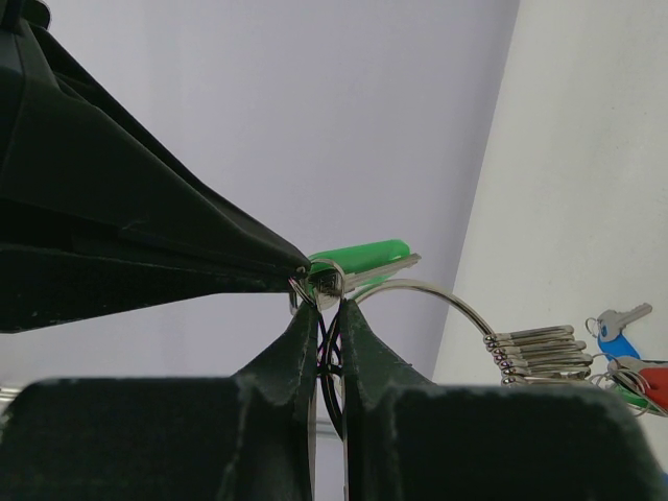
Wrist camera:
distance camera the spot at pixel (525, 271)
around 47 centimeters

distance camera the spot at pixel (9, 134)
around 7 centimeters

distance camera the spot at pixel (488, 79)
around 64 centimeters

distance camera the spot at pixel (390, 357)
around 9 centimeters

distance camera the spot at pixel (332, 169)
around 71 centimeters

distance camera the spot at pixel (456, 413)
around 3 centimeters

